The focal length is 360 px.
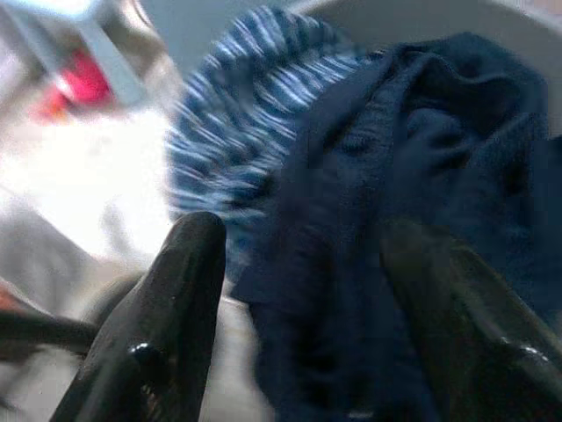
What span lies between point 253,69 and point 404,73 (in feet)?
0.398

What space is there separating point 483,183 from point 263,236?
5.15 inches

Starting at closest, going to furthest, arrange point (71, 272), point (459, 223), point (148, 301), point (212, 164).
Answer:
point (148, 301)
point (459, 223)
point (212, 164)
point (71, 272)

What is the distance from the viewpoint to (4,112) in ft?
3.342

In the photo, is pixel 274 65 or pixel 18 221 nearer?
pixel 274 65

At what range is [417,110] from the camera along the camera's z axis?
23.9 cm

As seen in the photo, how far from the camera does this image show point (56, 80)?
0.976 meters

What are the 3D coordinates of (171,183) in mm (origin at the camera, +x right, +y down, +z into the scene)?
(-72, -19, 230)

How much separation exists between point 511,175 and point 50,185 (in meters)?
1.063

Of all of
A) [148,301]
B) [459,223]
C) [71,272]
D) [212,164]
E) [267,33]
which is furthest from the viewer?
[71,272]

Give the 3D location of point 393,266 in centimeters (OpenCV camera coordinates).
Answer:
(2.9, 1.4, 9.1)

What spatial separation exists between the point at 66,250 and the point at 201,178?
82.4 cm

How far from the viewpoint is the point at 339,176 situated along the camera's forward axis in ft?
0.676

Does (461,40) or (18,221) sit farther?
(18,221)

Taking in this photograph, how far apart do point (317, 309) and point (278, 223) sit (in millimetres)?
53

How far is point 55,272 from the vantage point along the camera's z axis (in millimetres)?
869

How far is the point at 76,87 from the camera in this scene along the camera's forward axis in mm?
972

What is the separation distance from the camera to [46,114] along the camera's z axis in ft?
3.329

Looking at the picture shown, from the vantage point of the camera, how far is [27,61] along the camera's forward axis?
1038 mm

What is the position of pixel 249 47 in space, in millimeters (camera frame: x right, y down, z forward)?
(-26, -135, 290)

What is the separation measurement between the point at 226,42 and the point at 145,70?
956 mm

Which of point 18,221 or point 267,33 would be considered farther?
point 18,221

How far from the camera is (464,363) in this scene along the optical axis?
0.062 m
